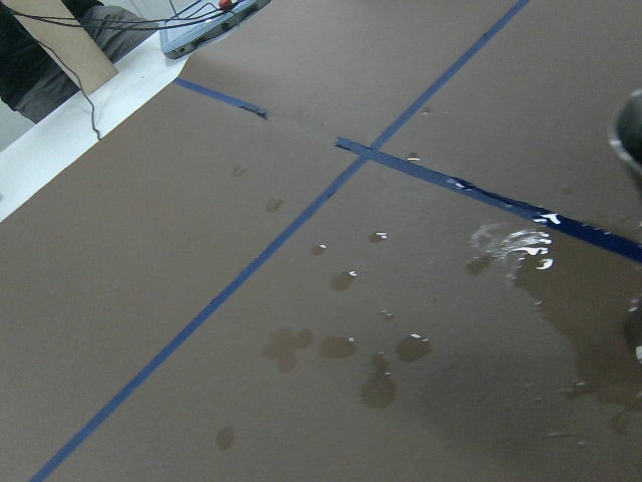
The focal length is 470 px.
> Tell me the distance from the viewpoint to point (316,80). (in millimeters)
475 millimetres.
> Does point (377,209) appear closer to the camera than point (309,143) in this picture? Answer yes or no.
Yes.
> At what distance from the camera does point (332,57) appear, in millimeters?
489 millimetres.
> distance from camera to point (71,381), in millimeters?
363 millimetres.
> How much is the distance from point (294,28) to point (332,57), in millimeters?
114 millimetres.
> Who's closer to the camera, point (294,28) or point (553,80)?
Point (553,80).
> Please compute the straight-line distance between point (71,381) and point (553,80). (in millimeters)
427 millimetres.
